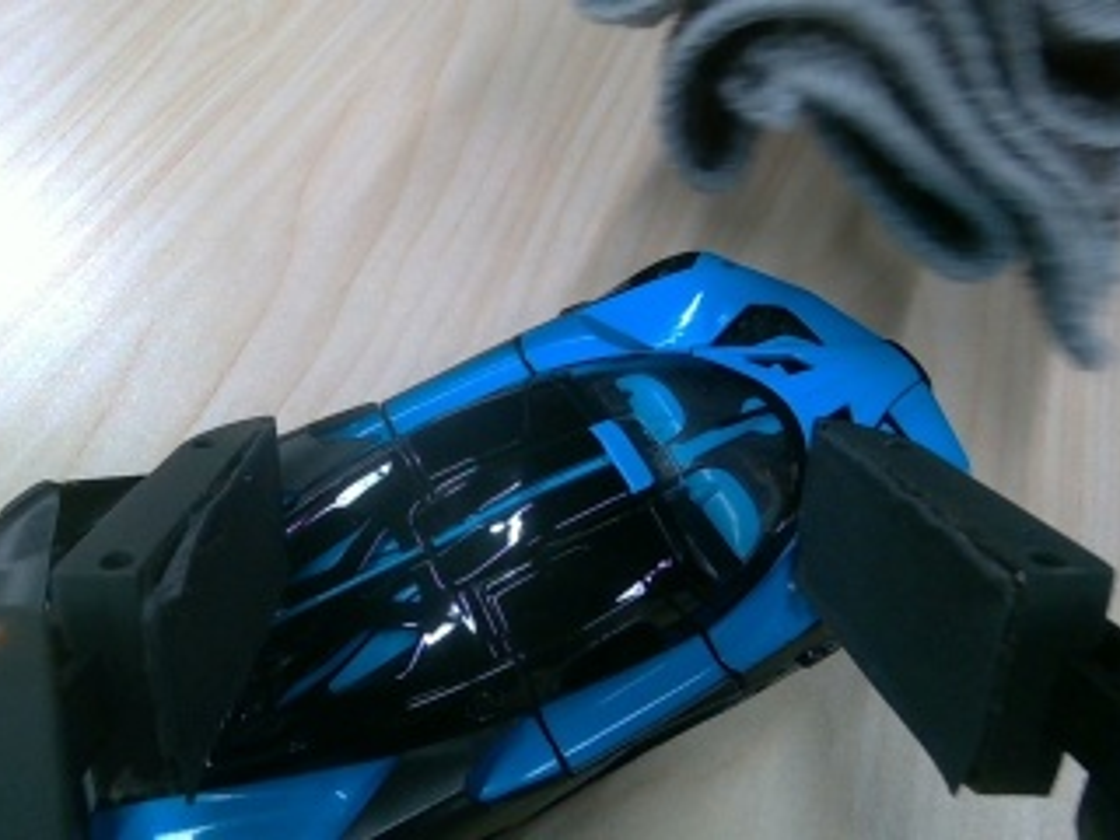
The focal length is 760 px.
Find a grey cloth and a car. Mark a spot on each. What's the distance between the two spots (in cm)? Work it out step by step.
Grey cloth: pixel (985, 106), depth ≈ 10.1 cm
Car: pixel (544, 600), depth ≈ 10.1 cm
Gap in the image plane ≈ 8.9 cm
Depth gap = 10.1 − 10.1 = 0.0 cm
Distance = √(gap in the image plane² + depth gap²) = √(8.9² + 0.0²) = 8.9 cm
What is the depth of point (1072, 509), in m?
0.136
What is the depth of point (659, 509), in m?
0.106
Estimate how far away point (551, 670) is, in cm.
9.9
